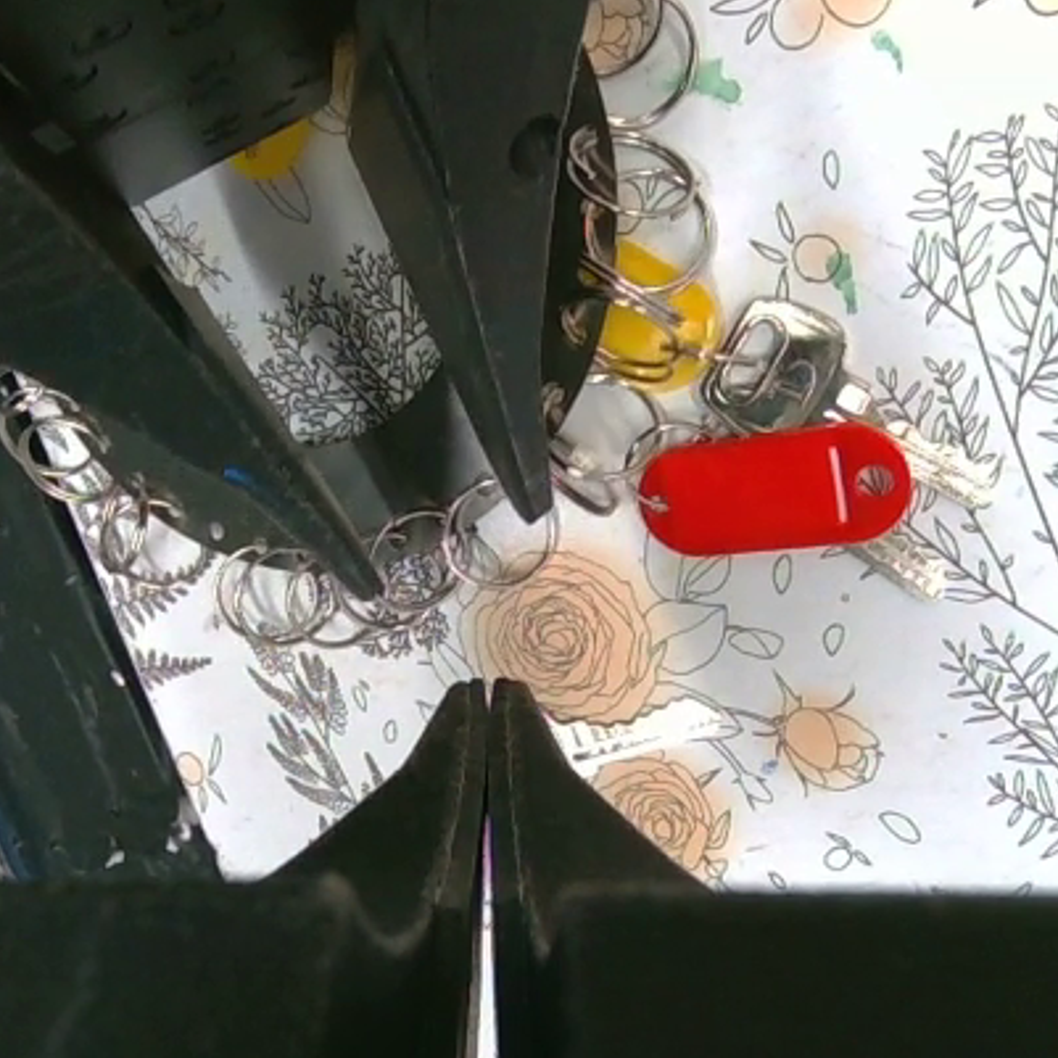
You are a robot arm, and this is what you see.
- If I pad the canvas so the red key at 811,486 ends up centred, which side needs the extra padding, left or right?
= right
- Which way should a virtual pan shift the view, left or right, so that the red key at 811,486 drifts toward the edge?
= left
